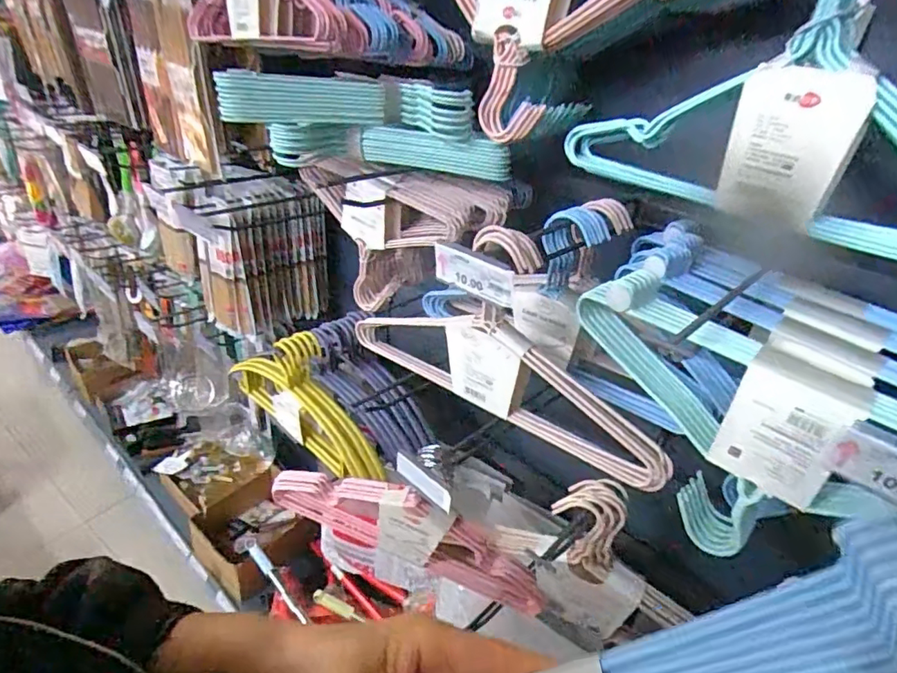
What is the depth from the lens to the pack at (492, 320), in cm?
56.7
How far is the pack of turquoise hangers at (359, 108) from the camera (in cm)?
67.6
